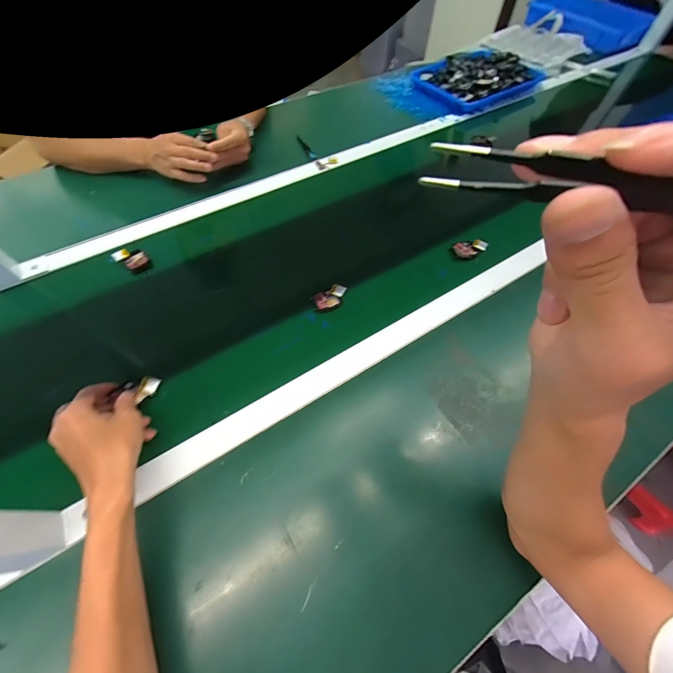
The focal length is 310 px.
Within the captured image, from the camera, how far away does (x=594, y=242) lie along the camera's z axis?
3.69 inches

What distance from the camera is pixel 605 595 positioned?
24.5 cm

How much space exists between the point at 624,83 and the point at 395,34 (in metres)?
1.663

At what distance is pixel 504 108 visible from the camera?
87.3 cm

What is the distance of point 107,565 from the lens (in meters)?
0.265

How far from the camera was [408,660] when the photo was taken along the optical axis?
0.975 feet

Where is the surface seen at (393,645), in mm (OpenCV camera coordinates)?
(56, 306, 304)

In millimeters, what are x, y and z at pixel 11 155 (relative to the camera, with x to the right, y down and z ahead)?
(-1624, -903, 1534)

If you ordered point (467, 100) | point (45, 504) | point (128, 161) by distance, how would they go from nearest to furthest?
point (45, 504)
point (128, 161)
point (467, 100)

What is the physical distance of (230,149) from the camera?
0.625 m

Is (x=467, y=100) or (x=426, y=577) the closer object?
(x=426, y=577)

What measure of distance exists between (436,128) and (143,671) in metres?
1.049

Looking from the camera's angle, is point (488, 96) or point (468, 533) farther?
point (488, 96)

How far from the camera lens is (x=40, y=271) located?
1.748 ft

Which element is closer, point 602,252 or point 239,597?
point 602,252

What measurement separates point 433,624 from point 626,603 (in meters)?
0.171

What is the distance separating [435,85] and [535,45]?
55.6 centimetres

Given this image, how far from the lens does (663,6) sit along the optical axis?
0.953 m

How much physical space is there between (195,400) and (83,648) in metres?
0.239

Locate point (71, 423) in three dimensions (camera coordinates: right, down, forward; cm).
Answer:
(-27.2, 9.0, 31.5)

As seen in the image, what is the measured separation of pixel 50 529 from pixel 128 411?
0.444ft

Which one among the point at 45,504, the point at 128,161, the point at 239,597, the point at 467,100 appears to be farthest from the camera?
the point at 467,100

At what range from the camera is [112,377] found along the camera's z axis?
72.5cm
